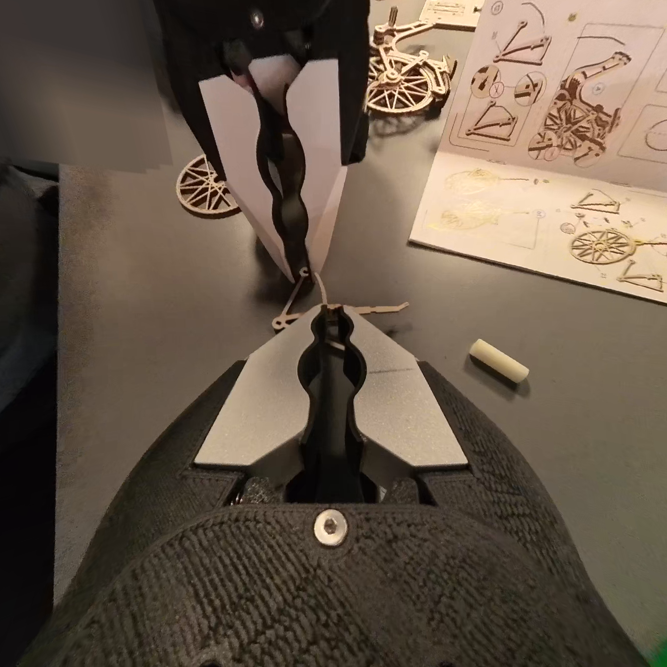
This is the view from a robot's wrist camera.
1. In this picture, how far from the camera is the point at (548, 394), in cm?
The camera sees the point at (548, 394) at a depth of 14.4 cm.
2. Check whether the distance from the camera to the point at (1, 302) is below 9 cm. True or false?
False.
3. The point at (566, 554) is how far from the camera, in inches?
The distance from the camera to the point at (566, 554) is 2.0 in.
